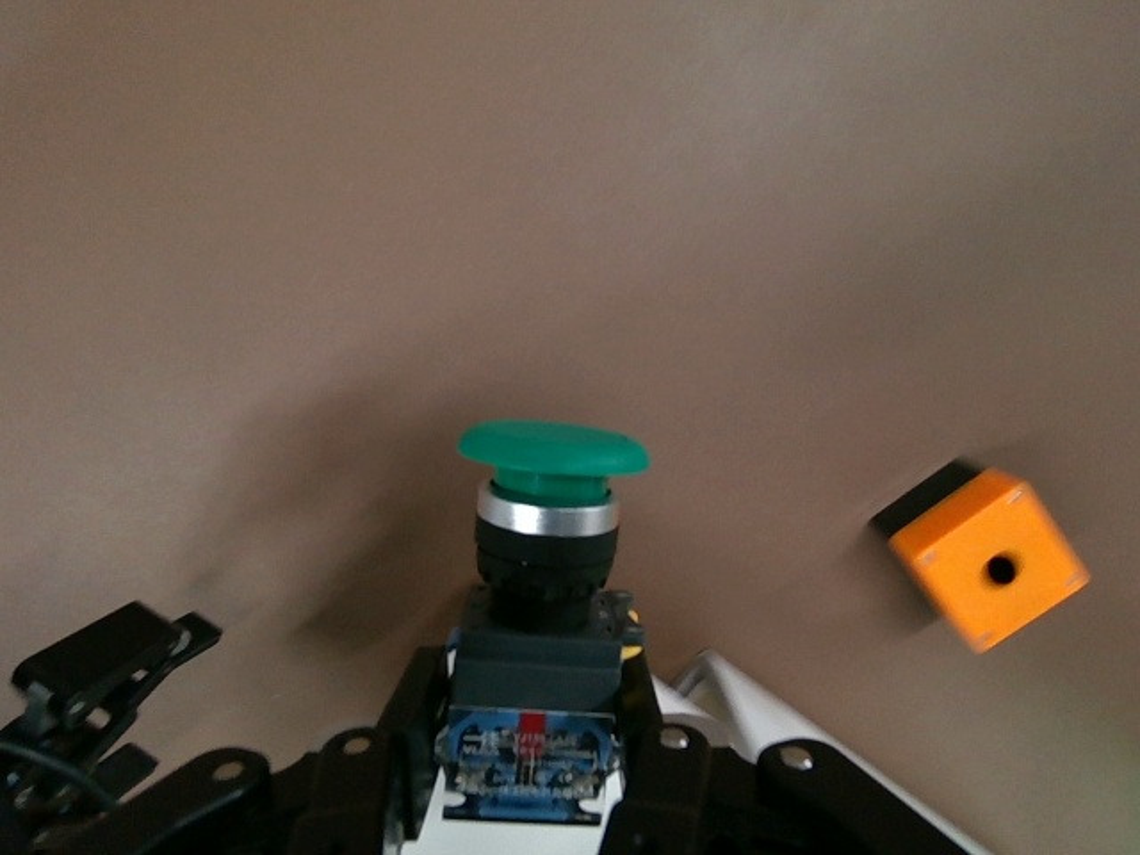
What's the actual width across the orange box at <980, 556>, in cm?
~8.1cm.
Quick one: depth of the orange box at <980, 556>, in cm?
~39.3cm.
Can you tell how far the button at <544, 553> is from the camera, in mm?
~129mm.
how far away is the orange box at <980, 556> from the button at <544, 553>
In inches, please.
~14.2in.
